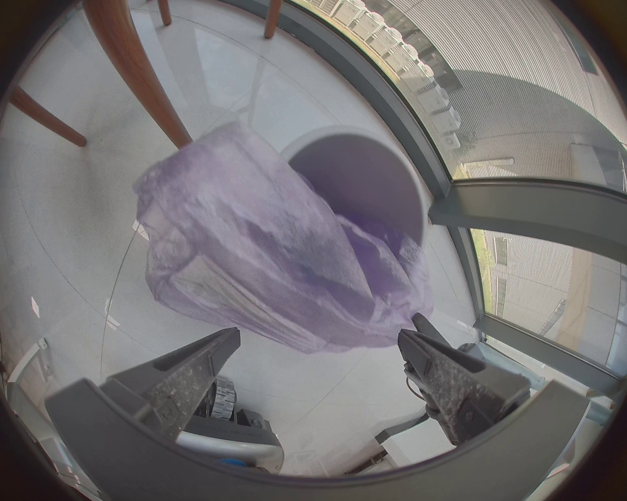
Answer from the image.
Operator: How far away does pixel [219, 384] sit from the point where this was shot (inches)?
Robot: About 13.2 inches
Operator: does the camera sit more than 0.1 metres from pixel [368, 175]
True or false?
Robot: True
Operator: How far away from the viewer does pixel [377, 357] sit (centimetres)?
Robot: About 62.4 centimetres
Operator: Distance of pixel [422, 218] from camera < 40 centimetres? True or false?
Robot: True
